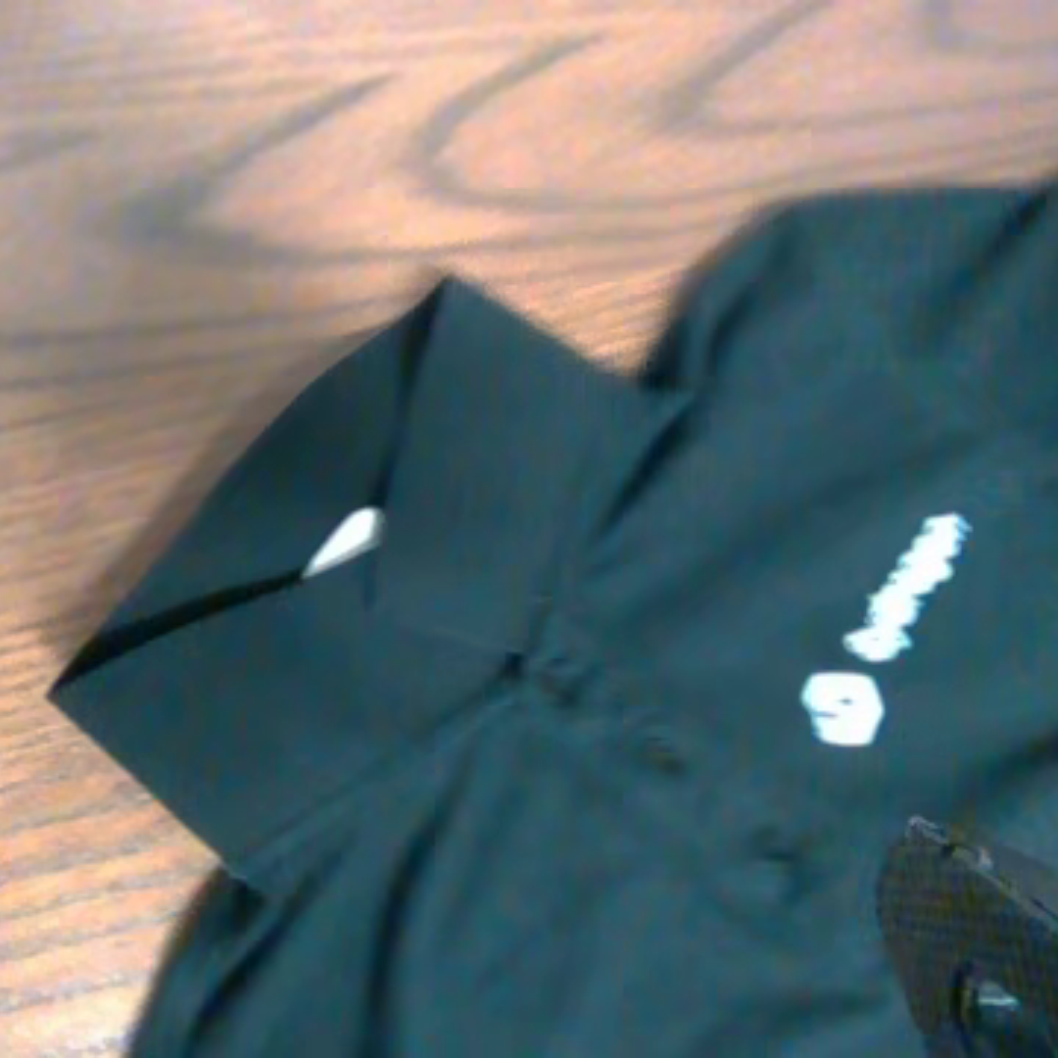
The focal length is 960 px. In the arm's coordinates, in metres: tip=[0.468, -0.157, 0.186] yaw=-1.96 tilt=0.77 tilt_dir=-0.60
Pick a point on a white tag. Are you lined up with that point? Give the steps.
White tag: at (360, 533)
Spot straight below the gripper: (308, 838)
Offset right in the image: about 0.011 m
Offset up in the image: about 0.091 m
Image right, in the arm's axes = (cos(yaw), sin(yaw)) = (cos(-1.96), sin(-1.96)) = (-0.379, -0.925)
Image up, in the arm's axes = (-sin(yaw), cos(yaw)) = (0.925, -0.379)
Move = offset right * image right + offset up * image up = 0.011 * (-0.379, -0.925) + 0.091 * (0.925, -0.379) = (0.080, -0.045) m
Goal = tip + move = (0.468, -0.157) + (0.080, -0.045) = (0.548, -0.202) m
Length of the move = sqrt(0.080^2 + (-0.045)^2) = 0.092 m
Lined up (within 0.02 m)? 0.092 >= 0.02, so no
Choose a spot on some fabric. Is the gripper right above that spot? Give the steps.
Fabric: at (483, 736)
Spot straight below the gripper: (308, 838)
Offset right in the image: about 0.052 m
Offset up in the image: about 0.030 m
Image right, in the arm's axes = (cos(yaw), sin(yaw)) = (cos(-1.96), sin(-1.96)) = (-0.379, -0.925)
Image up, in the arm's axes = (-sin(yaw), cos(yaw)) = (0.925, -0.379)
Move = offset right * image right + offset up * image up = 0.052 * (-0.379, -0.925) + 0.030 * (0.925, -0.379) = (0.008, -0.059) m
Goal = tip + move = (0.468, -0.157) + (0.008, -0.059) = (0.476, -0.216) m
Length of the move = sqrt(0.008^2 + (-0.059)^2) = 0.060 m
Lined up (within 0.02 m)? 0.060 >= 0.02, so no
